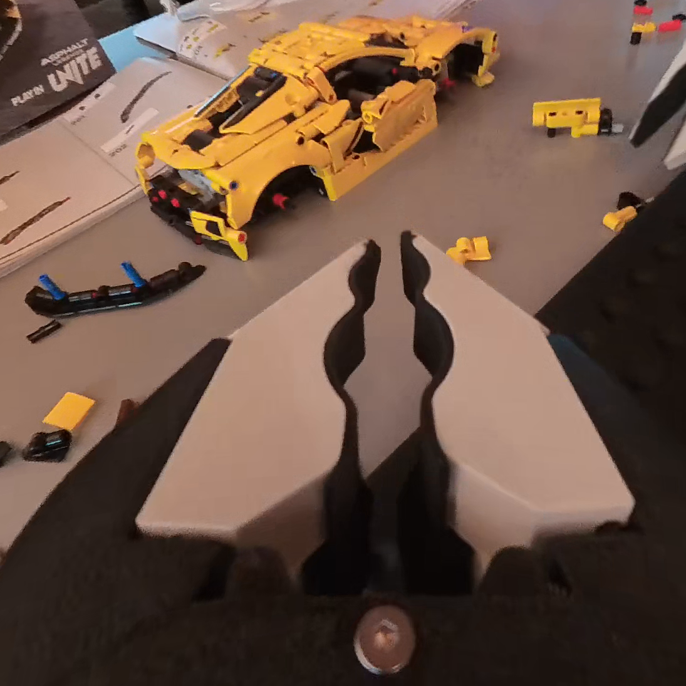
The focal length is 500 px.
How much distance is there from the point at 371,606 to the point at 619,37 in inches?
18.30

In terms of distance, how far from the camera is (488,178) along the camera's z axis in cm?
29.2

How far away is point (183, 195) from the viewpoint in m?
0.298

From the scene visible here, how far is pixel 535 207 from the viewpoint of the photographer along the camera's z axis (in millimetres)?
267

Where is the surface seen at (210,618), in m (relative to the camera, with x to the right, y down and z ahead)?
(-0.013, 0.027, 0.056)

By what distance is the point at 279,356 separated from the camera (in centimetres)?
9.3

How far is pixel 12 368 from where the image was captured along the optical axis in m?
0.289

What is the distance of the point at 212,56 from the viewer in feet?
1.491

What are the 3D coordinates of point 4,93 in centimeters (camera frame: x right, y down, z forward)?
(-29.9, -22.8, 46.7)

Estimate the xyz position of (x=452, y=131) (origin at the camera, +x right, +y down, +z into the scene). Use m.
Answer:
(0.078, -0.149, 0.331)

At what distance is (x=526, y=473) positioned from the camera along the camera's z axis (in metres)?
0.070

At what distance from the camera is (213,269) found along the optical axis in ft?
0.987

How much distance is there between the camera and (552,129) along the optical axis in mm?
299
